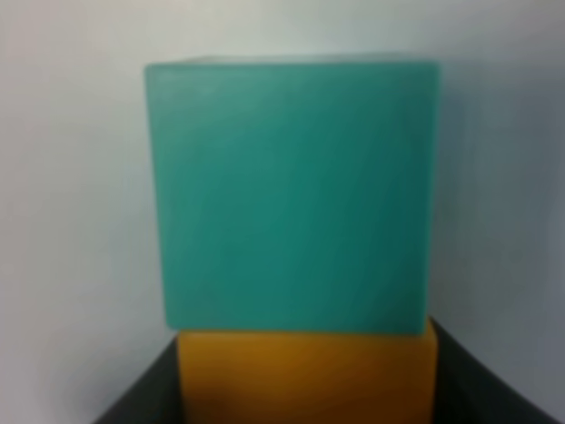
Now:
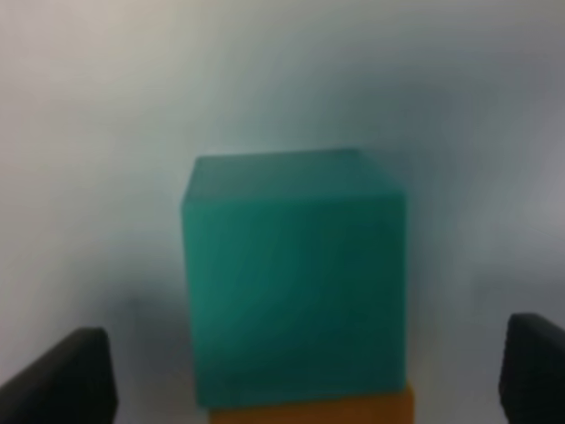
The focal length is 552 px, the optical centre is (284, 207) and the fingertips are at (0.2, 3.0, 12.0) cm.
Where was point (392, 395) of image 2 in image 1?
[409, 339]
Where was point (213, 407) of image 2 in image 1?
[182, 327]
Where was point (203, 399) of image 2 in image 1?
[171, 316]
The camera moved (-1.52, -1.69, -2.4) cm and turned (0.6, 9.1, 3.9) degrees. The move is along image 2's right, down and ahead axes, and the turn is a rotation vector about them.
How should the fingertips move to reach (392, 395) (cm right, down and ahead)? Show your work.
Match in image 1: (409, 339)
Lens distortion: small
Without the rotation = (409, 339) rotated by (-0.6, -9.1, -3.9) degrees = (328, 336)
Shift in x = 328 − 392 = -64 px
Pixels from centre = 328 − 284 = 44 px
Depth = (focal length × move right − pixels from centre × move ahead) ÷ shift = (552 × (-1.52) − 44 × (-2.4)) ÷ (-64) = (-839.04 − (-105.6)) ÷ (-64) = -733.44 ÷ (-64) = 11.5 cm
Right of the camera = (x − centre x) × depth ÷ focal length = (392 − 284) × 11.5 ÷ 552 = 2.2 cm
Down from the camera = (y − centre y) × depth ÷ focal length = (395 − 207) × 11.5 ÷ 552 = 3.9 cm
From the fingertips = (right, down, depth) − fingertips = (2.2, 3.9, 11.5) − (0.2, 3.0, 12.0) = (2.0, 0.9, -0.5) cm
Would the fingertips close on that exact spot? yes
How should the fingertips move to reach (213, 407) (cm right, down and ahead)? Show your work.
Match in image 1: (182, 327)
Lens distortion: small
Without the rotation = (182, 327) rotated by (-0.6, -9.1, -3.9) degrees = (97, 348)
Shift in x = 97 − 213 = -116 px
Pixels from centre = 97 − 284 = -187 px
Depth = (focal length × move right − pixels from centre × move ahead) ÷ shift = (552 × (-1.52) − (-187) × (-2.4)) ÷ (-116) = (-839.04 − 448.8) ÷ (-116) = -1287.84 ÷ (-116) = 11.1 cm
Right of the camera = (x − centre x) × depth ÷ focal length = (213 − 284) × 11.1 ÷ 552 = -1.4 cm
Down from the camera = (y − centre y) × depth ÷ focal length = (407 − 207) × 11.1 ÷ 552 = 4.0 cm
From the fingertips = (right, down, depth) − fingertips = (-1.4, 4.0, 11.1) − (0.2, 3.0, 12.0) = (-1.6, 1.0, -0.9) cm
Would the fingertips close on that exact spot? yes
